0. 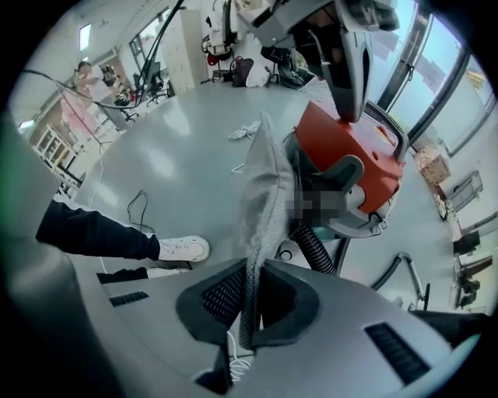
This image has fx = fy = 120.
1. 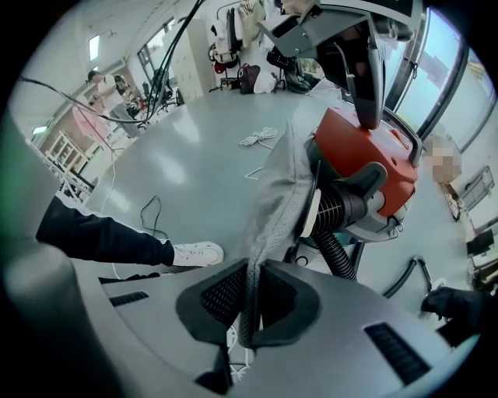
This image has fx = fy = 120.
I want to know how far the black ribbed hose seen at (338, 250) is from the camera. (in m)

0.161 metres from the camera.

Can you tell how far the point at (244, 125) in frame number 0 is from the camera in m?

It's 0.767 metres away.

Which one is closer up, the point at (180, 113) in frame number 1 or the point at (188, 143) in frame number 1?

I'd say the point at (188, 143) in frame number 1.

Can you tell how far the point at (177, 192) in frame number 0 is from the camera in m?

It's 0.533 metres away.

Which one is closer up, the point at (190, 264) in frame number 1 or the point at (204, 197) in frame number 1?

Looks like the point at (190, 264) in frame number 1.

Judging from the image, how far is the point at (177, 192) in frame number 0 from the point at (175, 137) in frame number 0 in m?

roughly 0.519 metres

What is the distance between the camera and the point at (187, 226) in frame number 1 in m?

I'd say 0.494 metres.

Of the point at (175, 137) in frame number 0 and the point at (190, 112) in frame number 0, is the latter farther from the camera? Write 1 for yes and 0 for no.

1

